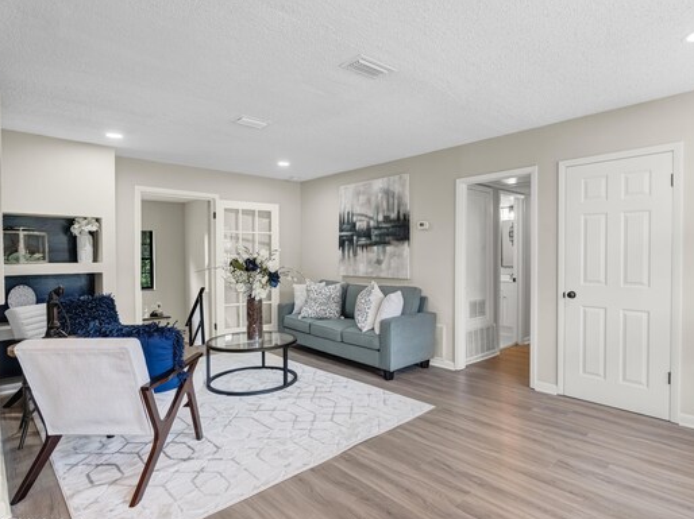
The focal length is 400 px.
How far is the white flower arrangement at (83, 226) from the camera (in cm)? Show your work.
Opposite edges: (70, 227), (100, 226)
Physical span: about 31.6 cm
Span in the image = sqrt((100 - 70)^2 + (227 - 226)^2) = 30 px
Distance = focal length * physical span / span in the image = 400 * 31.6 / 30 = 421.3 cm
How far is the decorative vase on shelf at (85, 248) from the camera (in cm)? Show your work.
Opposite edges: (85, 232), (86, 263)
Physical span: about 33.1 cm
Span in the image = sqrt((86 - 85)^2 + (263 - 232)^2) = 31 px
Distance = focal length * physical span / span in the image = 400 * 33.1 / 31 = 427.1 cm
